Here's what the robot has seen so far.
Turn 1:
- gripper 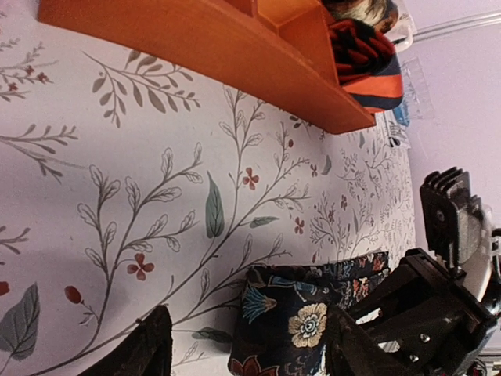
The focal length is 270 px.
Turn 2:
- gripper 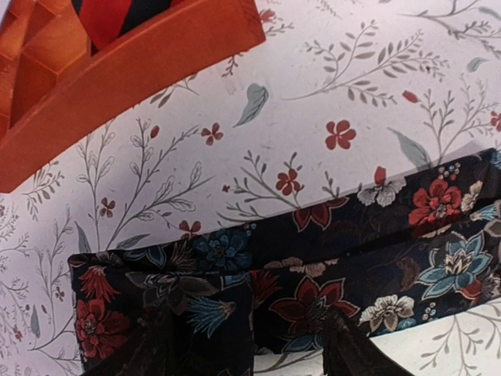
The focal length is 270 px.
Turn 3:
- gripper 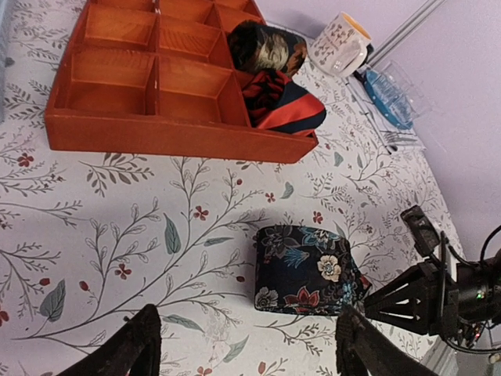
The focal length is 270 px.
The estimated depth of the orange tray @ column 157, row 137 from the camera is 8.5 inches.
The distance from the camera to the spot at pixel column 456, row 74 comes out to 22.4 inches.
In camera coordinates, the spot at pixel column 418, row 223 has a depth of 9.2 inches.
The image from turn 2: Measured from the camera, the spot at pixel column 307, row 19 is 5.6 inches away.
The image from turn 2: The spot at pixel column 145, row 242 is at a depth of 5.7 inches.
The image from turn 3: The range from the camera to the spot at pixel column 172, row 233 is 8.5 inches.
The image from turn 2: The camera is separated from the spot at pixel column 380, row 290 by 4.0 inches.
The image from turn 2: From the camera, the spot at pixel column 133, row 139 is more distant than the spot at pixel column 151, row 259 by 0.8 inches.
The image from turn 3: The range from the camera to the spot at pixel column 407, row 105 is 21.6 inches.
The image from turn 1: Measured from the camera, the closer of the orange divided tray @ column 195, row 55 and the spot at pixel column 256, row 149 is the orange divided tray @ column 195, row 55.
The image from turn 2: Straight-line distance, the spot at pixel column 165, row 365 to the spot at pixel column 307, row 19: 7.6 inches.
